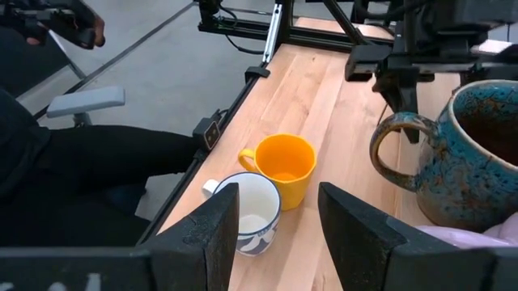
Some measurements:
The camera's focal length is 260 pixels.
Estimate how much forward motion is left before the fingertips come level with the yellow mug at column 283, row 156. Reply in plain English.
Roughly 29.1 centimetres.
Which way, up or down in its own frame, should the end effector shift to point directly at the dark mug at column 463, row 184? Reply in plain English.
For pointing at the dark mug at column 463, row 184, the required vertical shift in the end effector's frame is down.
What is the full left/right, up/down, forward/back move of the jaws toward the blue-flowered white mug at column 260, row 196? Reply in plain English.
Shift 0.7 centimetres left, 11.6 centimetres down and 18.8 centimetres forward.
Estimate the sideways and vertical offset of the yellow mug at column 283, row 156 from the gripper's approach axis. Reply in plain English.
The alignment correction needed for the yellow mug at column 283, row 156 in the end effector's frame is 3.1 centimetres right and 10.5 centimetres down.
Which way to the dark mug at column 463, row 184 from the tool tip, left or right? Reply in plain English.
I'm going with right.
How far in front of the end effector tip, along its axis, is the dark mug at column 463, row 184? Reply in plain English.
Roughly 6.6 centimetres ahead of the tips.
